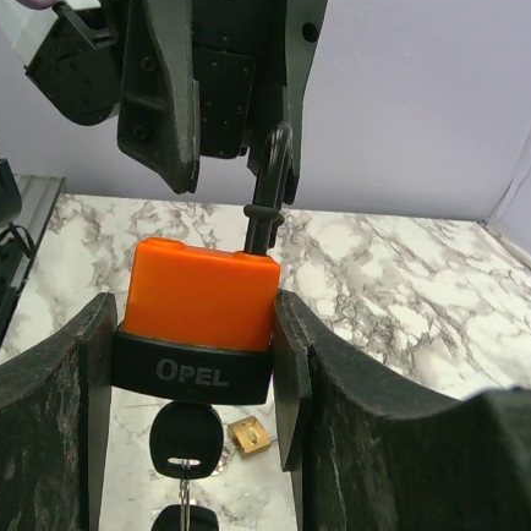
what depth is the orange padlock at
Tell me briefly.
About 13.2 centimetres.
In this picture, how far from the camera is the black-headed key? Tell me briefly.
Estimated at 14.4 centimetres.
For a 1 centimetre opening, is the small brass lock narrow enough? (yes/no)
no
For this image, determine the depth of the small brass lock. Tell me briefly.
40.0 centimetres or so.
